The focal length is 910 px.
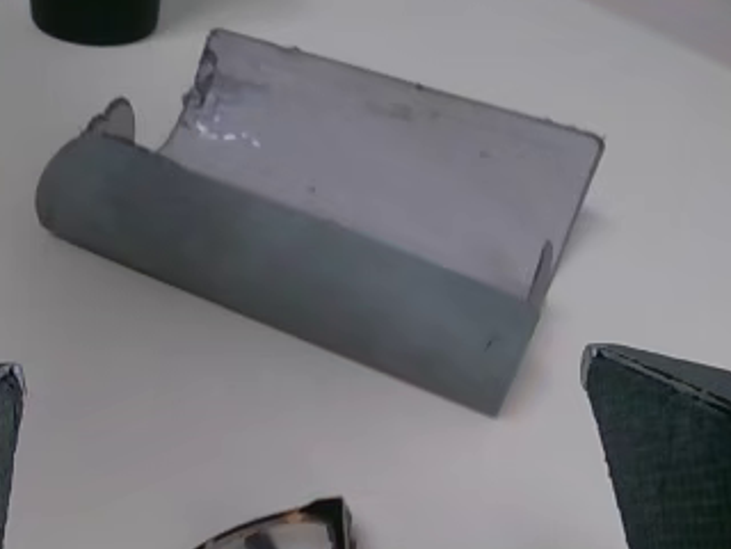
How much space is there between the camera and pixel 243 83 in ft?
1.119

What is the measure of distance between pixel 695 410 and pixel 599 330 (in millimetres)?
212

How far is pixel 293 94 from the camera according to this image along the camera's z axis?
337 mm

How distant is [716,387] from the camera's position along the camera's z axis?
8.5cm

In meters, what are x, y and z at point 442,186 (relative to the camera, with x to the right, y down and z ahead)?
(0.025, -0.030, 0.322)

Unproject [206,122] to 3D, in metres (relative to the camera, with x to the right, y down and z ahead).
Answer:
(-0.060, -0.058, 0.343)

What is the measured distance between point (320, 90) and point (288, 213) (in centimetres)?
9.1

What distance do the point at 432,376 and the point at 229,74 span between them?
0.502ft

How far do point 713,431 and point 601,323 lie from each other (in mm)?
218

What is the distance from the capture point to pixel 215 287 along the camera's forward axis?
0.871ft

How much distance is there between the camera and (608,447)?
0.329ft

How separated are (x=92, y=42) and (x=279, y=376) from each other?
0.224m

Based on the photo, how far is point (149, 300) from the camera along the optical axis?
26.5 centimetres

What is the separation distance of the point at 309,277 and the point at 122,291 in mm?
58

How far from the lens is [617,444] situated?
98 mm

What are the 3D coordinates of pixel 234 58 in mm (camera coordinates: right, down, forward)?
(-50, -81, 341)

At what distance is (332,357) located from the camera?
259 millimetres

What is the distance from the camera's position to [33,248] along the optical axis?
0.276 meters
